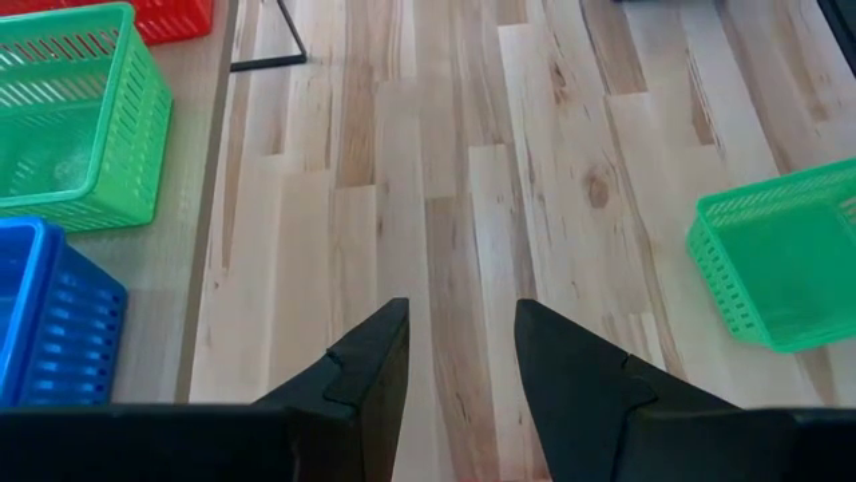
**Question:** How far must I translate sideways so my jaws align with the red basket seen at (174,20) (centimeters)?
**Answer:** Something like 17.7 cm to the left.

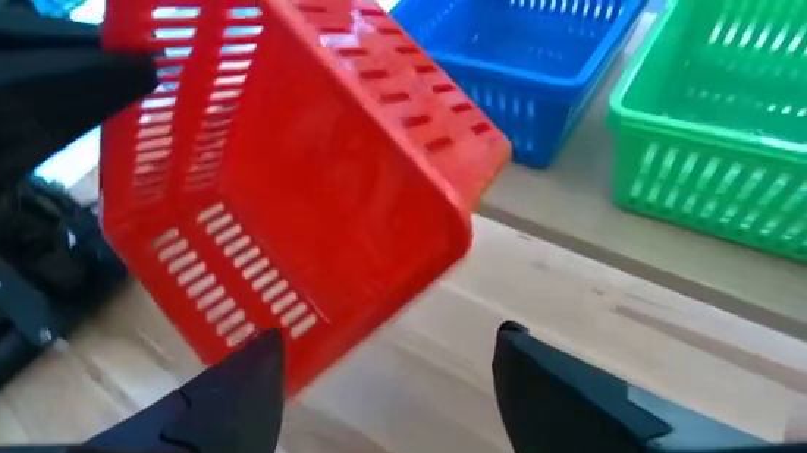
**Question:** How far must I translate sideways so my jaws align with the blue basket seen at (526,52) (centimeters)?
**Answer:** Something like 11.4 cm to the right.

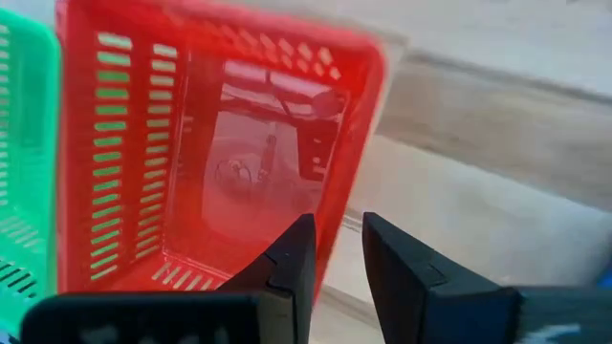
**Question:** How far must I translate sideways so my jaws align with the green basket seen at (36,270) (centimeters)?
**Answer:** Something like 17.2 cm to the left.

